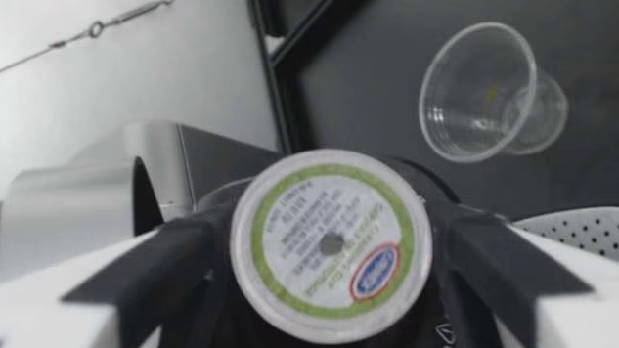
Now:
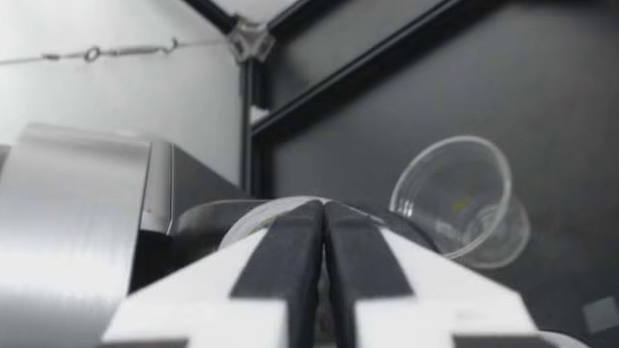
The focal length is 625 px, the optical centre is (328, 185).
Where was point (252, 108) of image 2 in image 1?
[267, 39]
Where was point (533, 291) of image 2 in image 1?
[583, 167]
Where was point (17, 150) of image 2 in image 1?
[8, 206]
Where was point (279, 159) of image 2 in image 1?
[306, 85]
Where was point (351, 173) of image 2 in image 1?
[378, 82]
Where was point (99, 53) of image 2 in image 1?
[102, 26]
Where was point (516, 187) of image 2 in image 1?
[547, 61]
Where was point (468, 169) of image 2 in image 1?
[492, 57]
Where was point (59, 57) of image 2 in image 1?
[65, 42]
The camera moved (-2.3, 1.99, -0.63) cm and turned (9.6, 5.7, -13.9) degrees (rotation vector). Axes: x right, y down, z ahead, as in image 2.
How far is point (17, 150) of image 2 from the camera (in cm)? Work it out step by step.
Same point in image 1: (8, 206)
Lens distortion: small
Without the rotation = (8, 206) rotated by (-9.6, -5.7, 13.9) degrees = (-86, 224)
Disparity in x = -86 - 17 = -103 px
Pixels from centre = -86 - 328 = -414 px
Depth = (focal length * move right - pixels from centre * move ahead) / disparity = (625 * (-2.3) - (-414) * (-0.63)) / (-103) = (-1437.5 - 260.82) / (-103) = -1698.32 / (-103) = 16.5 cm
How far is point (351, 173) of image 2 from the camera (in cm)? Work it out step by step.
Same point in image 1: (378, 82)
Lens distortion: small
Without the rotation = (378, 82) rotated by (-9.6, -5.7, 13.9) degrees = (326, 194)
Disparity in x = 326 - 351 = -25 px
Pixels from centre = 326 - 328 = -2 px
Depth = (focal length * move right - pixels from centre * move ahead) / disparity = (625 * (-2.3) - (-2) * (-0.63)) / (-25) = (-1437.5 - 1.26) / (-25) = -1438.76 / (-25) = 57.6 cm
